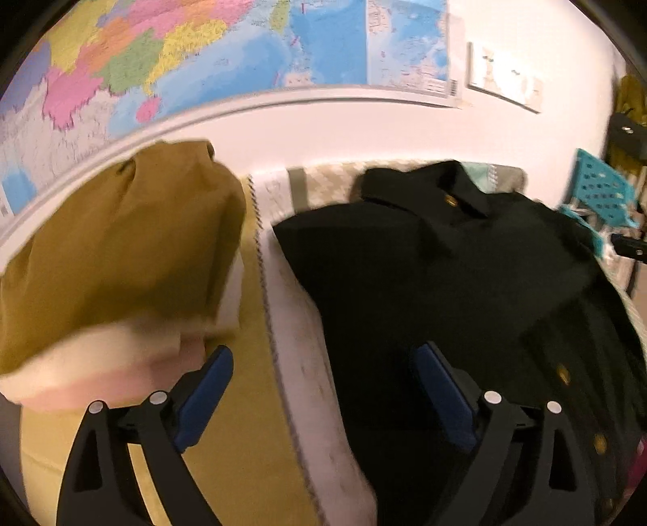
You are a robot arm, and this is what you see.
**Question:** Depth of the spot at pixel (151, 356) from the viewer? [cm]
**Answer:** The camera is 13.4cm from the spot at pixel (151, 356).

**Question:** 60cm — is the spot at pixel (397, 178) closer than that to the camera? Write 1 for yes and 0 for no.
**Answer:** 1

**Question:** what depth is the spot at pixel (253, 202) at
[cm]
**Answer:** 32.0cm from the camera.

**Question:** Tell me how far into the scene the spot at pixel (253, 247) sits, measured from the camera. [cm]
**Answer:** Close to 27.4cm.

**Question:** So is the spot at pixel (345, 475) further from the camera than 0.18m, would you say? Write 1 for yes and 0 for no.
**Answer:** 0

